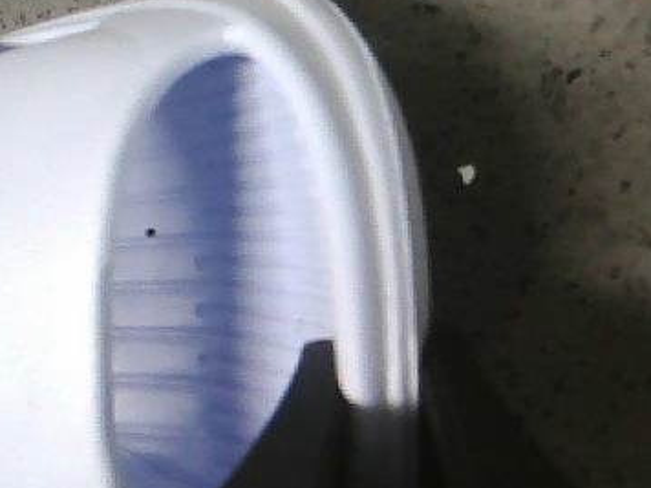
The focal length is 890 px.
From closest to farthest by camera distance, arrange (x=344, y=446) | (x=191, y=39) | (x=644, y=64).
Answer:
(x=344, y=446) < (x=191, y=39) < (x=644, y=64)

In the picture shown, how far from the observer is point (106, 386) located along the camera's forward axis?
0.12 meters

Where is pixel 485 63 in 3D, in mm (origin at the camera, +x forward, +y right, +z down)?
(162, 30, -33)

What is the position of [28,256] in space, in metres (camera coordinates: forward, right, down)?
(0.124, -0.040, 0.001)

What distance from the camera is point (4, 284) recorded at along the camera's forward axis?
12.5 cm

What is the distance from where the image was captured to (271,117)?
137 millimetres

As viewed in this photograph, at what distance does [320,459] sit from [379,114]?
0.04 meters

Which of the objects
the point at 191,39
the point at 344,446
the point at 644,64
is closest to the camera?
the point at 344,446

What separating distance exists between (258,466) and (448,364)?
2.7 cm

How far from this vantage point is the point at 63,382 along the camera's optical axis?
120 mm

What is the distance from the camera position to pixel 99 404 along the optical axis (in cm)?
11.9

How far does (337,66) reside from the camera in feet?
0.36

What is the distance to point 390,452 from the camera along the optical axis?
0.320 feet

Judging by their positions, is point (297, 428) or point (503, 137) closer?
point (297, 428)

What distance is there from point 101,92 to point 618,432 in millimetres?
94

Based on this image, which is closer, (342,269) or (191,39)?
(342,269)

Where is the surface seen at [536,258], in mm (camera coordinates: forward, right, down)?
(152, 36, 3)

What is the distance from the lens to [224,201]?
0.480 feet

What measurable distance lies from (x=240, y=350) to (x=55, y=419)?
3.3 cm

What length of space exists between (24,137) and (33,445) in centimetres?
4.2

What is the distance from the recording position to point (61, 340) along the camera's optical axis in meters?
0.12

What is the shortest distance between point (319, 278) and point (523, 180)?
0.04 metres
